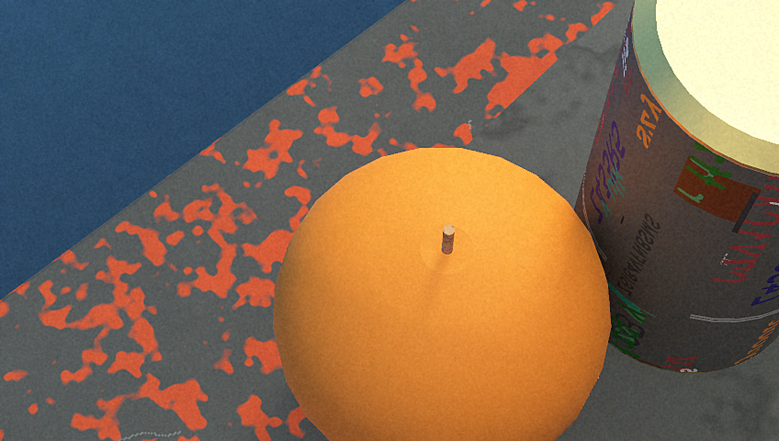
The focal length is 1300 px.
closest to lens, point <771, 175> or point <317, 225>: Point <771, 175>
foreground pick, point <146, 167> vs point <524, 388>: Point <524, 388>
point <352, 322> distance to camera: 29 centimetres
